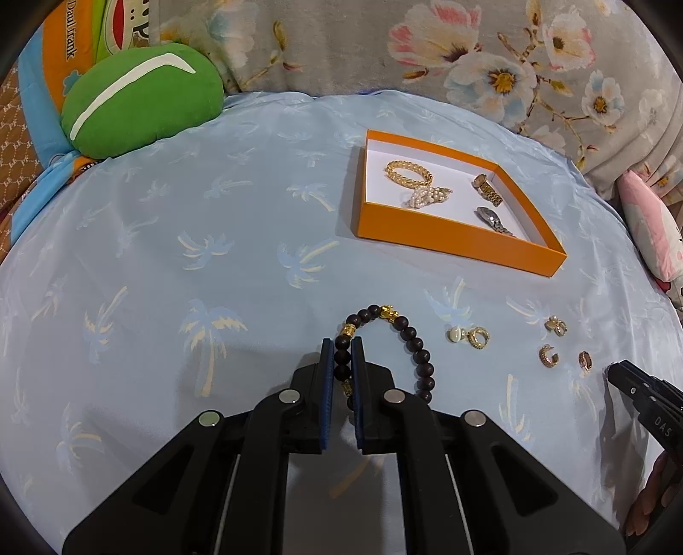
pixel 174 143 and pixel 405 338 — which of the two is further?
pixel 174 143

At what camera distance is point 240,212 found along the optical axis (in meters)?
0.209

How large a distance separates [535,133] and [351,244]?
65.0 centimetres

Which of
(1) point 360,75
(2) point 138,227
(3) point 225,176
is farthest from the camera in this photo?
(1) point 360,75

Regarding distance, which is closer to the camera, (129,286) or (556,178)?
(129,286)

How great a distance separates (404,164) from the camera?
306 millimetres

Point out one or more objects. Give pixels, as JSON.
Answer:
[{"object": "bead bracelet", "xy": [416, 346]}]

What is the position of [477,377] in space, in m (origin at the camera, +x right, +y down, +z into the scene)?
(0.080, 0.059, 0.133)

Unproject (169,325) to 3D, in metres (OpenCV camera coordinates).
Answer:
(-0.102, 0.028, 0.130)

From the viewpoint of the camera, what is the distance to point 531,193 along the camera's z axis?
1.123ft

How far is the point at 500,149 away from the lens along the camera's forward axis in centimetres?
39.9

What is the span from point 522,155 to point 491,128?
8.8 cm

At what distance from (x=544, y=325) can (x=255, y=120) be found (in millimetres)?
471

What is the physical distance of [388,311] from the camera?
6.04 inches

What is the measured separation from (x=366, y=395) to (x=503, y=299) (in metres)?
0.158

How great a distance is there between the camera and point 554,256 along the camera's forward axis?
0.187m

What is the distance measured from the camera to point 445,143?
0.397m

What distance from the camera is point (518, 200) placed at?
27.3 cm
